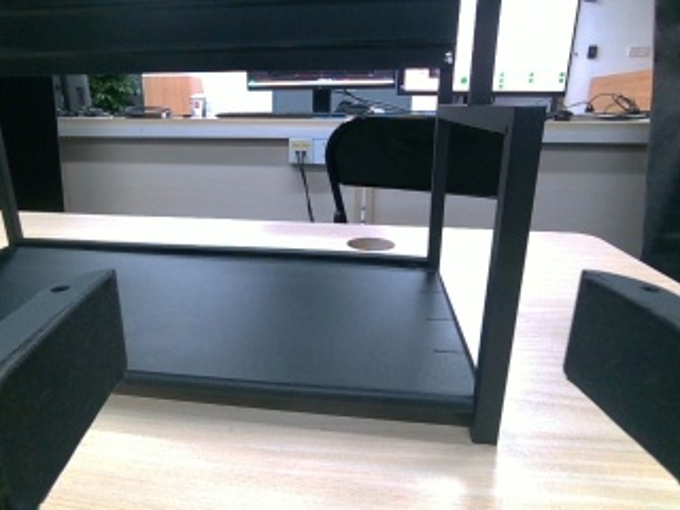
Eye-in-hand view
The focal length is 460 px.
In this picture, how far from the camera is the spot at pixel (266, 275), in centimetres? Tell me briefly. Looking through the camera, the spot at pixel (266, 275) is about 37.2 cm away.
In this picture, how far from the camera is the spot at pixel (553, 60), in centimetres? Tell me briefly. Looking through the camera, the spot at pixel (553, 60) is about 169.2 cm away.
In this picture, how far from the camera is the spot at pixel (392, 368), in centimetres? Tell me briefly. Looking through the camera, the spot at pixel (392, 368) is about 23.9 cm away.
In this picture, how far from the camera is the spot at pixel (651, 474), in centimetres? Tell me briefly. Looking through the camera, the spot at pixel (651, 474) is about 19.1 cm away.
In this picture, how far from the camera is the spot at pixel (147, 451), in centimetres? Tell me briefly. Looking through the camera, the spot at pixel (147, 451) is about 18.8 cm away.
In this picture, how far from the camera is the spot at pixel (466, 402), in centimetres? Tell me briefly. Looking through the camera, the spot at pixel (466, 402) is about 21.1 cm away.
